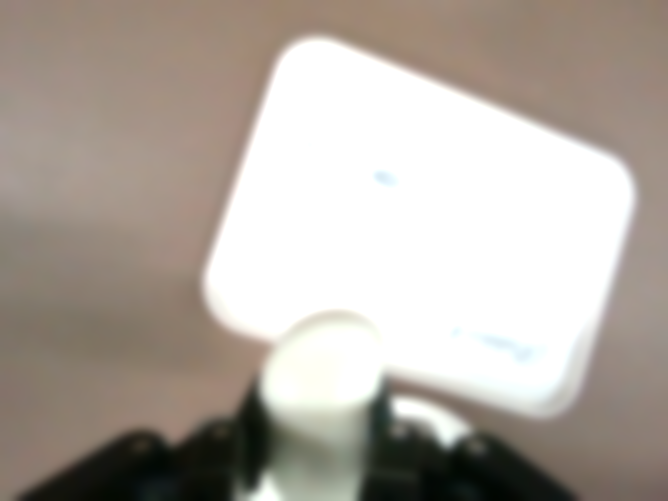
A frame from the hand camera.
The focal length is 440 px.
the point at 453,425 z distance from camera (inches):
12.7
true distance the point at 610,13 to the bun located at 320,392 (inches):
16.1
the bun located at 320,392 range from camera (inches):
5.3
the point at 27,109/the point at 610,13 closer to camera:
point at 27,109
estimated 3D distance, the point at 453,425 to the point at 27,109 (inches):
14.7
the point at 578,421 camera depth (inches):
14.2
